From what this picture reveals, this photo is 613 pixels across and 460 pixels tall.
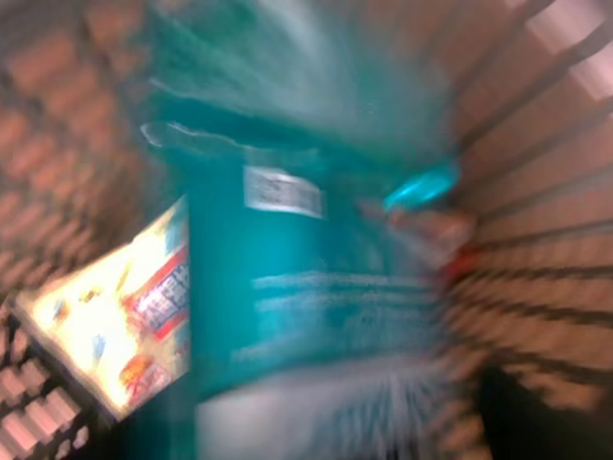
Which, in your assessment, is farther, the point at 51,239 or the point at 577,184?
the point at 51,239

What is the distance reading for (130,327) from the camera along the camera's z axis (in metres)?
0.330

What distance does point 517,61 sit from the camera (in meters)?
0.239

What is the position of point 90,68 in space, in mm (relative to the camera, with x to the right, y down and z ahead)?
(-101, -76, 202)

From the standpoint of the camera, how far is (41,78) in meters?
0.190

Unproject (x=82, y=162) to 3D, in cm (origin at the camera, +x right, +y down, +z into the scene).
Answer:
(-12.8, -3.9, 25.0)

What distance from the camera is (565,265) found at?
0.253 meters

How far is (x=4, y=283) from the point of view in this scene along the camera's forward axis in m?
0.298

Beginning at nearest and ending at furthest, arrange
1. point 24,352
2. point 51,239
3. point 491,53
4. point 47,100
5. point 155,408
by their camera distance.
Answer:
1. point 155,408
2. point 47,100
3. point 491,53
4. point 51,239
5. point 24,352

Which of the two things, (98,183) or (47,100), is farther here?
(98,183)

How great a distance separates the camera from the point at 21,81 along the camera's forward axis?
184 mm

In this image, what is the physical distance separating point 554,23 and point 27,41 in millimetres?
250

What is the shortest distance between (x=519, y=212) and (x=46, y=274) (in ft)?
1.171

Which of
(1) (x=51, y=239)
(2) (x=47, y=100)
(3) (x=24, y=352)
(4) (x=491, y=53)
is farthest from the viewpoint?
(3) (x=24, y=352)

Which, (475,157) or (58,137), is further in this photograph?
(475,157)

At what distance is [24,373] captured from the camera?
32.7cm

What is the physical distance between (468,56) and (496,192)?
0.349 feet

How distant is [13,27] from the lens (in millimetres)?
166

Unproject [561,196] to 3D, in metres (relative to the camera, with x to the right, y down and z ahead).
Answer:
(0.173, -0.023, 0.266)

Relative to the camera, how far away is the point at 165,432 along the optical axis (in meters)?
0.068

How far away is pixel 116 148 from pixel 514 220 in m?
0.282

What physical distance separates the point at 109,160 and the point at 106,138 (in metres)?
0.020

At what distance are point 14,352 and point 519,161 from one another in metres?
0.397
